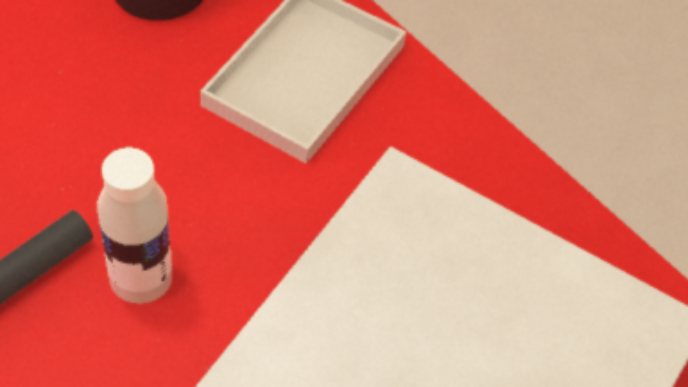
Query: Let me know the depth of the spot at pixel (x=305, y=56).
Result: 868 mm
Query: Let me know the depth of the bottle at (x=135, y=228).
Result: 664 mm
Query: Let me know the depth of the spot at pixel (x=493, y=380).
Result: 691 mm
Query: Let me know the depth of the spot at pixel (x=40, y=258).
Result: 722 mm
